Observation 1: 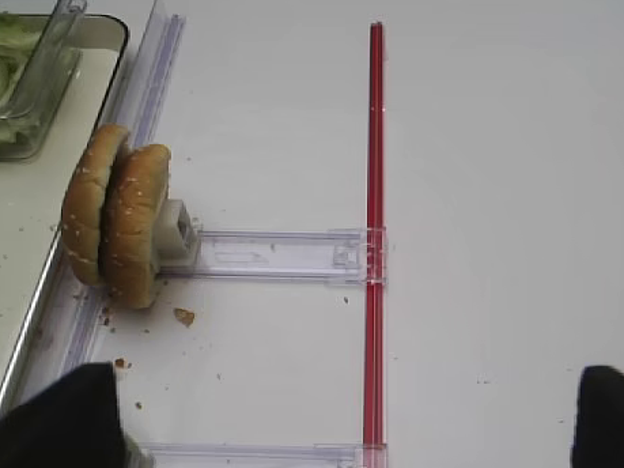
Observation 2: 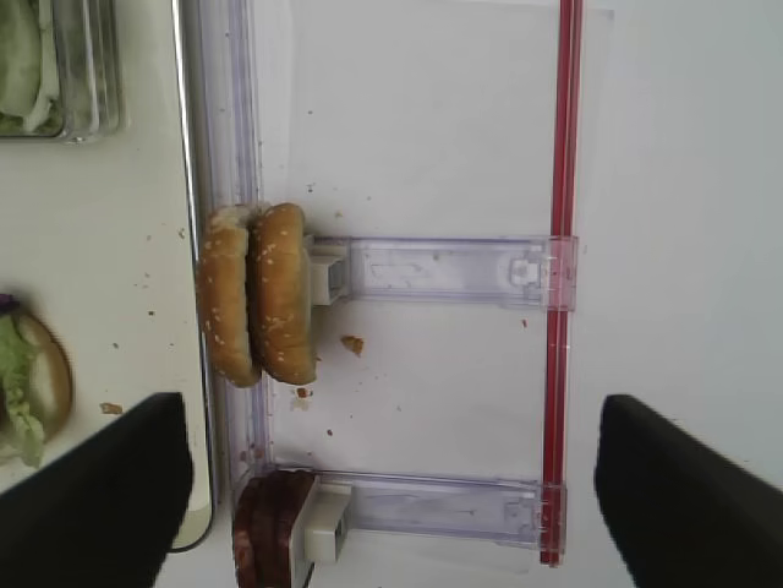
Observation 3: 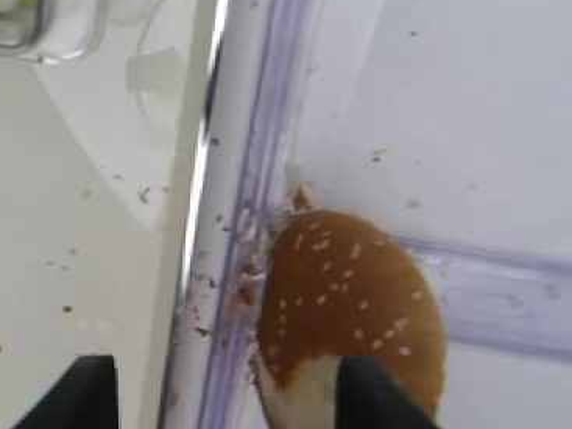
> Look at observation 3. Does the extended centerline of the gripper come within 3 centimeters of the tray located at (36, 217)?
No.
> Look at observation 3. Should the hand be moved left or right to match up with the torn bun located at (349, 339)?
Confirmed: right.
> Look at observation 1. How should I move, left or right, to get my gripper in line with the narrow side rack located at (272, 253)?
Left, as far as I can tell.
